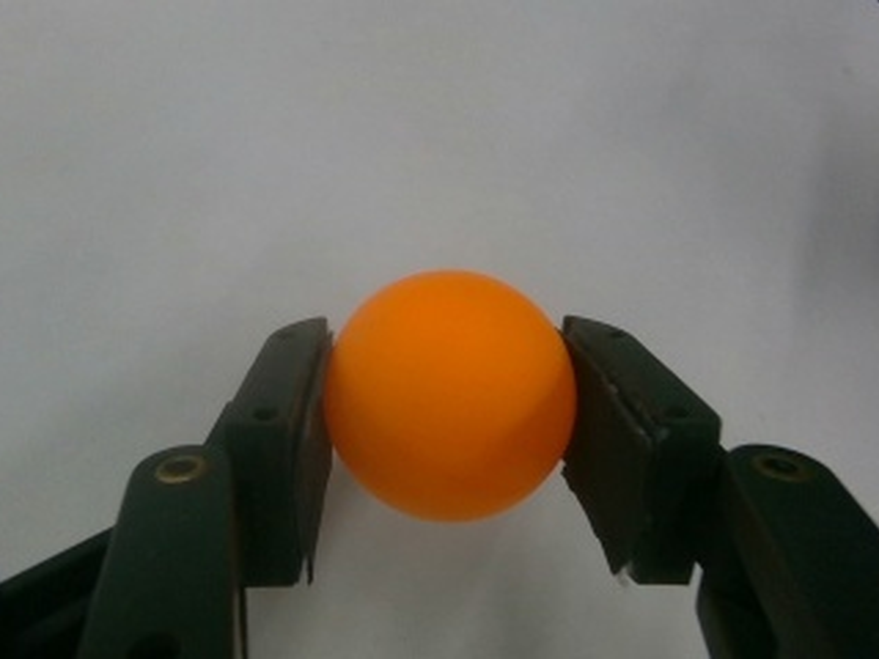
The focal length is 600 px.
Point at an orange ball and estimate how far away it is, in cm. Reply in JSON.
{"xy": [449, 394], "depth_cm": 7.1}
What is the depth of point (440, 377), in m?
0.071
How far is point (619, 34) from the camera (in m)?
0.241
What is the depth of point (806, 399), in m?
0.179
